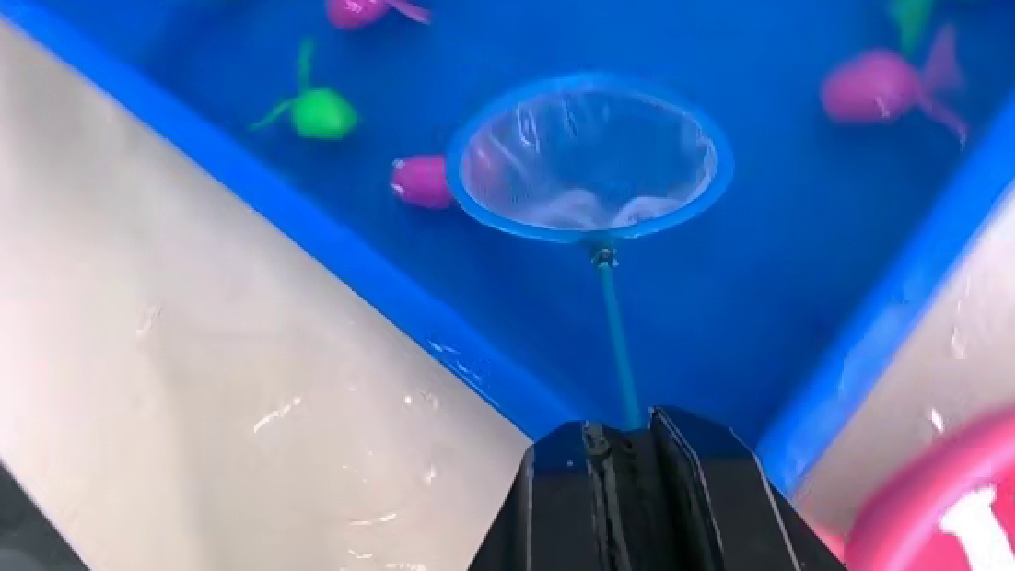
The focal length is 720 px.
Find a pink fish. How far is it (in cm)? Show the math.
Position in the image: (420, 179)
Opposite edges: (421, 155), (421, 207)
Size in the image = 207 − 155 = 52 px
Physical size ≈ 1.6 cm
Depth = focal length × physical size / size in the image = 720 × 1.6 / 52 = 22.2 cm
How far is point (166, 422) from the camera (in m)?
0.26
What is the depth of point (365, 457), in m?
0.23
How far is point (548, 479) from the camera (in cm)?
7.2
